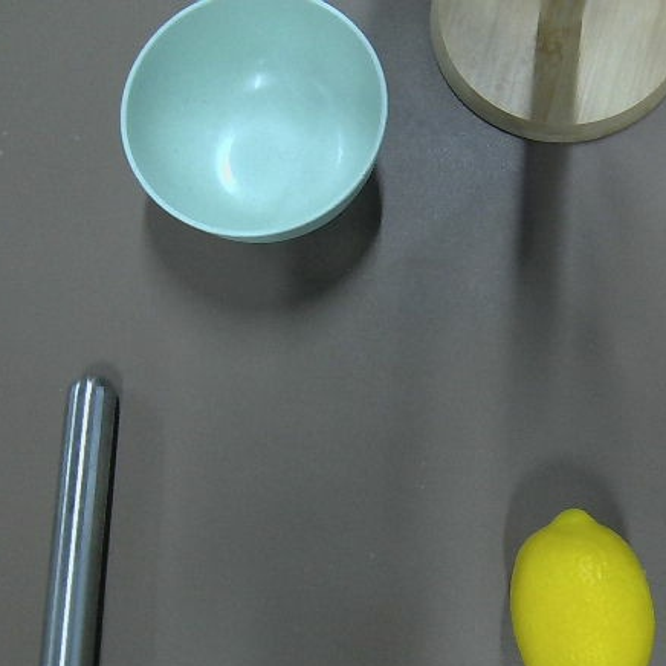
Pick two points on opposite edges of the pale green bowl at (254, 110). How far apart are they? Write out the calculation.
Actual span ≈ 13.4 cm
Edge pixels: (121, 120), (385, 120)
Span in the image = 385 - 121 = 264 px
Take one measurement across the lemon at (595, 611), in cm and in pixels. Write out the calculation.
Actual span ≈ 6.2 cm
Edge pixels: (517, 638), (649, 594)
Span in the image = √((649 - 517)² + (638 - 594)²) = 139 px
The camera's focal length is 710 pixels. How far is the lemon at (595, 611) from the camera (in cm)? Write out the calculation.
Distance = focal length × actual span / span in the image = 710 × 6.2 / 139 = 31.7 cm
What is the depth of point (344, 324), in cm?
39.2
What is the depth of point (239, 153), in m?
0.40
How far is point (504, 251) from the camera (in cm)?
39.5
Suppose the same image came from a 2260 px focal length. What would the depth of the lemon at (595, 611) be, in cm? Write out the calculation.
Distance = focal length × actual span / span in the image = 2260 × 6.2 / 139 = 100.8 cm
